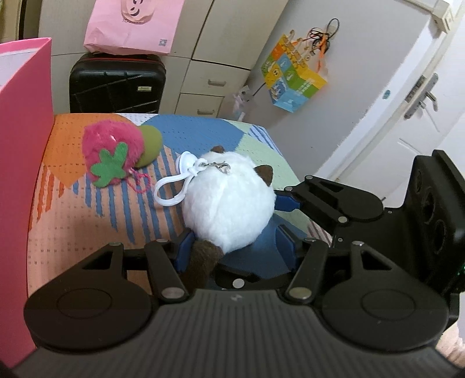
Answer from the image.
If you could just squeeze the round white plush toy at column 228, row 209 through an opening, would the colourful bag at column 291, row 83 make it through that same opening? no
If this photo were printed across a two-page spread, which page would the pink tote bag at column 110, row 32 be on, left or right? left
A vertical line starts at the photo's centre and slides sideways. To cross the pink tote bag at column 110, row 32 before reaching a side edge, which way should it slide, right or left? left
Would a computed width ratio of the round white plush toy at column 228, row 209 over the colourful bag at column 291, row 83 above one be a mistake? yes
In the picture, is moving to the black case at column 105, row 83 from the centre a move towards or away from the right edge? away from
